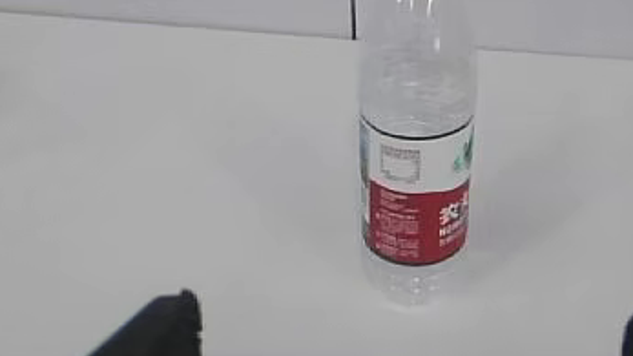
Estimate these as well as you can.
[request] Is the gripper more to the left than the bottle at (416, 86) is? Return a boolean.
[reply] true
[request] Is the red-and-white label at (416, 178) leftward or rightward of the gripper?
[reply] right
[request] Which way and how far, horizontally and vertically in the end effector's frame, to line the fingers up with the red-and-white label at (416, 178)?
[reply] 11 millimetres to the right, then 139 millimetres down
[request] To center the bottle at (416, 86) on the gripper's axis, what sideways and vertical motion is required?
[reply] 11 millimetres to the right, then 87 millimetres down
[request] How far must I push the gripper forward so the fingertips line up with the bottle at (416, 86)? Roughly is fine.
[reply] 317 millimetres
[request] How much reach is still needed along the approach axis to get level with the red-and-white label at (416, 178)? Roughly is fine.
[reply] 320 millimetres
